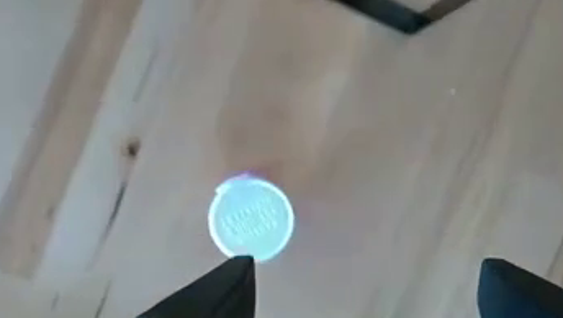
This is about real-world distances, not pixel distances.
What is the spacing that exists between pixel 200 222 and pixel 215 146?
0.032 meters

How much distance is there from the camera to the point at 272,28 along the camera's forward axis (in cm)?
22.1

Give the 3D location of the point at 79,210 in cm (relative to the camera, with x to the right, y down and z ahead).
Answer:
(-8.1, 2.1, 21.9)

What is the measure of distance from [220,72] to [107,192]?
66 mm

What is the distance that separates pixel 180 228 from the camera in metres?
0.222

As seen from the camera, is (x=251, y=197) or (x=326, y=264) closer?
(x=251, y=197)

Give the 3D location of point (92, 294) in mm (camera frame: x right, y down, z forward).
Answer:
(-77, 55, 220)

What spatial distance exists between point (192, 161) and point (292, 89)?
0.050 m

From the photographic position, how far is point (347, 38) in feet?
0.730

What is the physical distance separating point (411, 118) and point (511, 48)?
0.055 m

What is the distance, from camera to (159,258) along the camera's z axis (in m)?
0.221

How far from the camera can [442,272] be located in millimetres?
230

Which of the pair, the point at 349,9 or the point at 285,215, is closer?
the point at 285,215

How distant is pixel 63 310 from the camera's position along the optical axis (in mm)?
220

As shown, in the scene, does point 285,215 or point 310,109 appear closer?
point 285,215

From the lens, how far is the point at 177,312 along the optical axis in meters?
0.078

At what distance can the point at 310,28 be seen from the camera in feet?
0.727

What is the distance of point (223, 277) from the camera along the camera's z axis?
9.3 cm

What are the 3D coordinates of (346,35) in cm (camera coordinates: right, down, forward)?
(2.7, -5.1, 22.3)

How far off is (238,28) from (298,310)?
0.120 meters
